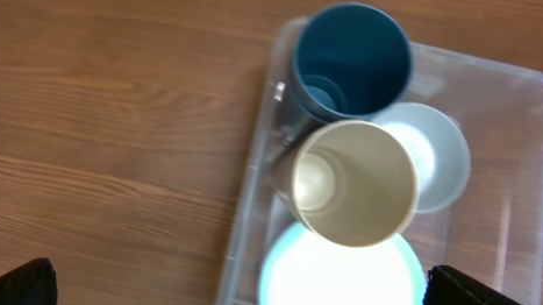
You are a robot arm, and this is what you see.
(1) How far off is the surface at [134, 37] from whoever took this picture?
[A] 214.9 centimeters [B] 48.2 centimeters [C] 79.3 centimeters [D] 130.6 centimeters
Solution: [B]
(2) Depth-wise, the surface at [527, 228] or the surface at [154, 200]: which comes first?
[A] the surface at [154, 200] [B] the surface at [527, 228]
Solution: [B]
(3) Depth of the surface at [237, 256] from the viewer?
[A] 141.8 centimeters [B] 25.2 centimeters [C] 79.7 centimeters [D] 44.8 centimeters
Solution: [D]
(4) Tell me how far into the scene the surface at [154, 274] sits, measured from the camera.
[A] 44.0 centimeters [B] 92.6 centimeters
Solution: [A]
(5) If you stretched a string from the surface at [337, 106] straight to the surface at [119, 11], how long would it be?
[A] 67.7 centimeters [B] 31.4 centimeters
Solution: [B]
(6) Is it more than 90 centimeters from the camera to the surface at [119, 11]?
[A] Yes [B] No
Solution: [B]
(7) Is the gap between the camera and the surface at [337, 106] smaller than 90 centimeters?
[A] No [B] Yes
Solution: [B]
